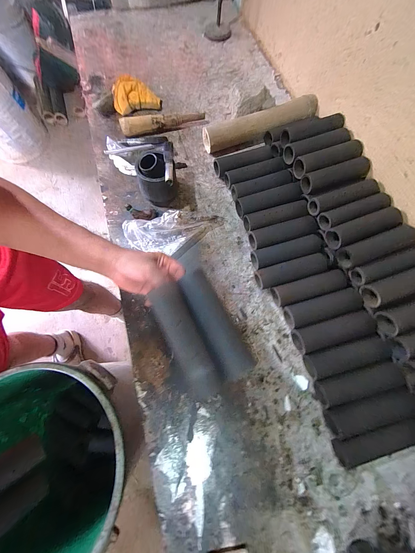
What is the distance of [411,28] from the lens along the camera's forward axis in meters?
0.424

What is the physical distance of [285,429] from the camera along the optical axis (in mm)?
450

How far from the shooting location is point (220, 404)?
18.30 inches

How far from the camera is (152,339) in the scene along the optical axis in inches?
19.82

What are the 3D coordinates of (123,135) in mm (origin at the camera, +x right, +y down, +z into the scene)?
(-277, -463, 674)

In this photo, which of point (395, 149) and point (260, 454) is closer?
point (260, 454)

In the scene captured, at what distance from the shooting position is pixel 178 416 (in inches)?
17.98

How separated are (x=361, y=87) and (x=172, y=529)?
111.4cm

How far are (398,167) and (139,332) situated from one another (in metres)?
0.757

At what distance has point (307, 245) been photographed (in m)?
0.548

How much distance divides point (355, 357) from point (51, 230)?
2.090 feet

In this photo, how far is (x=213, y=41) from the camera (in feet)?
2.849

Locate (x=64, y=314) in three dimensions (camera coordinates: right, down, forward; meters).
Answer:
(-0.725, 0.194, 1.041)

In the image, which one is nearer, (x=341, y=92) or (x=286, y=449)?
(x=286, y=449)

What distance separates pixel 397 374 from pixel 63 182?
5.598 ft

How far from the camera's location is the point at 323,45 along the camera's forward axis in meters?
0.619

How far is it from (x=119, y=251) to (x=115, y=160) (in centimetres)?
48.1

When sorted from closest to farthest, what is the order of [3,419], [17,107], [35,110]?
[3,419] < [17,107] < [35,110]

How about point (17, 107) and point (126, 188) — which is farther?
point (17, 107)

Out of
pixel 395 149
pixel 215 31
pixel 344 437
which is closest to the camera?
pixel 344 437

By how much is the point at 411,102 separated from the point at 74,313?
1389 millimetres

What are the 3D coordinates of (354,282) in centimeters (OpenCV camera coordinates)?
(36.2, 1.5, 50.3)

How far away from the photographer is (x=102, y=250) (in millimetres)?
324
